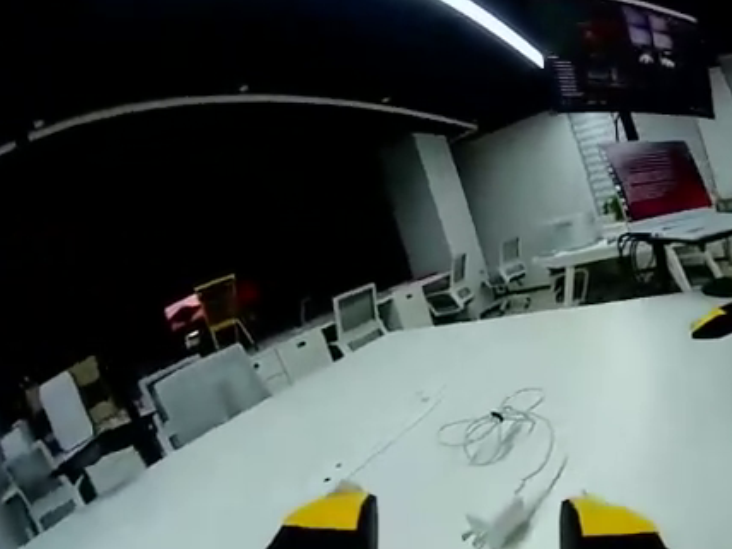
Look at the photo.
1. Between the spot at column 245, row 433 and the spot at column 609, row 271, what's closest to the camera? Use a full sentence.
Comparing how far the spot at column 245, row 433 and the spot at column 609, row 271 are from the camera, the nearer is the spot at column 245, row 433.
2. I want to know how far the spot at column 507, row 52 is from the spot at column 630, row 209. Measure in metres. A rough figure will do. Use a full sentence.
The spot at column 507, row 52 and the spot at column 630, row 209 are 3.46 m apart.
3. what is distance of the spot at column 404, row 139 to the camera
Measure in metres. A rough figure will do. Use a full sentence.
The range from the camera to the spot at column 404, row 139 is 4.46 m.
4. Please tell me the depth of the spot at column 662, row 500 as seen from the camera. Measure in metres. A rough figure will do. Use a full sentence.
The depth of the spot at column 662, row 500 is 0.17 m.
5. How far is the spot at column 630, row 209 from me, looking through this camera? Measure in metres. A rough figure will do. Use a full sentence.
The spot at column 630, row 209 sits 0.70 m from the camera.
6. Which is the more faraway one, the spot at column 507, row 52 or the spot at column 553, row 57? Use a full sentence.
Comparing the spot at column 507, row 52 with the spot at column 553, row 57, the object at greater depth is the spot at column 507, row 52.
